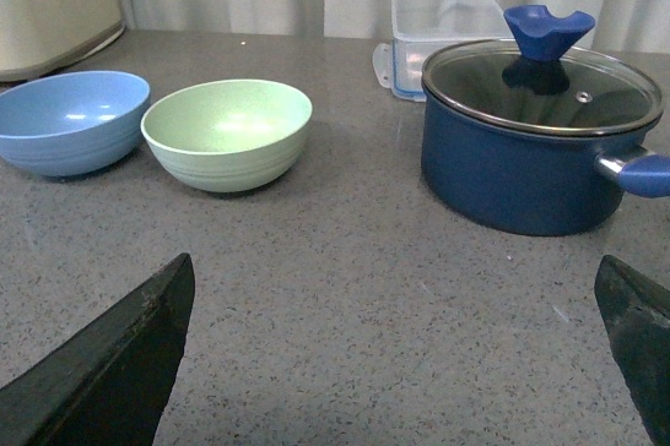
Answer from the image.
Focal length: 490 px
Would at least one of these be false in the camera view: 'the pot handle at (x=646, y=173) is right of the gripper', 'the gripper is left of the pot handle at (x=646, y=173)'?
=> No.
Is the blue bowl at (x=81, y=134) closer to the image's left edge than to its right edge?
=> Yes.
